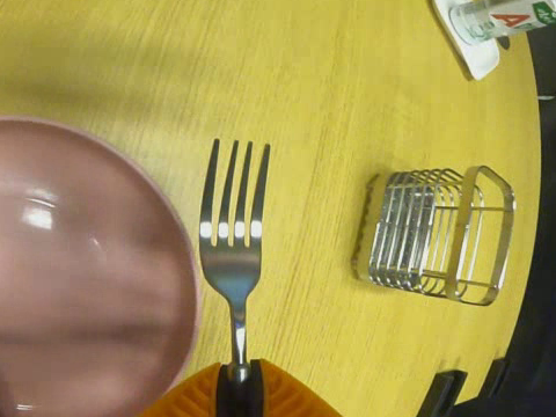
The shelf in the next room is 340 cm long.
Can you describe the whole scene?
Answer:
A metal fork is seen over a yellow wood-grain tabletop, with orange gripper fingers at its handle. A pink dish is on the left and an empty metal wire basket is on the right. Part of a container with a red and green label is in the top right corner, next to a small white object.
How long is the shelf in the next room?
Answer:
340 cm
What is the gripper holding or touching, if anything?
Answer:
A metal fork
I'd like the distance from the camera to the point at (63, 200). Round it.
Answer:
0.19 metres
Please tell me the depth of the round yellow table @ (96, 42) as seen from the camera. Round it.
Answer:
0.21 metres
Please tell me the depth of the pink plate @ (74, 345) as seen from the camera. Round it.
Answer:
0.19 metres
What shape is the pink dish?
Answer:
The pink dish is round.
